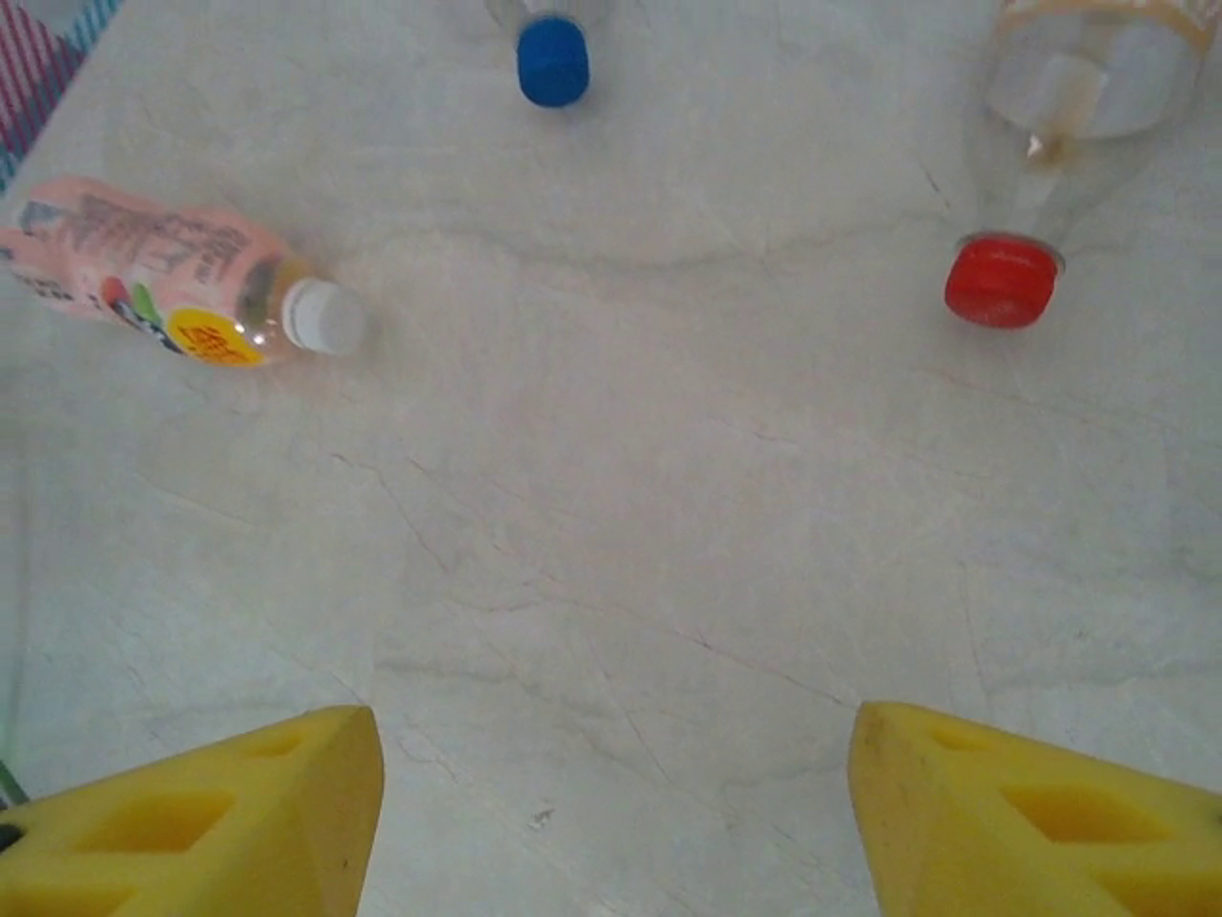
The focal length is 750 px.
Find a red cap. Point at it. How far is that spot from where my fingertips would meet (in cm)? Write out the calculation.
Where the fingertips would meet: pixel (614, 744), depth ≈ 9.3 cm
Red cap: pixel (999, 279), depth ≈ 22.7 cm
Ahead = object depth - fingertip depth = 22.7 - 9.3 = 13.4 cm
Right of the fingertips ≈ 11.9 cm
Down from the fingertips ≈ -9.0 cm
Total distance = √(ahead² + right² + down²) = √(13.4² + 11.9² + (-9.0)²) = 20.1 cm
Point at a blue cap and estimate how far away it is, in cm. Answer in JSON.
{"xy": [552, 58], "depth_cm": 30.6}
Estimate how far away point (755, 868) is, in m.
0.253
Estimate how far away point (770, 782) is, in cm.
25.7
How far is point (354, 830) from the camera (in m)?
0.085
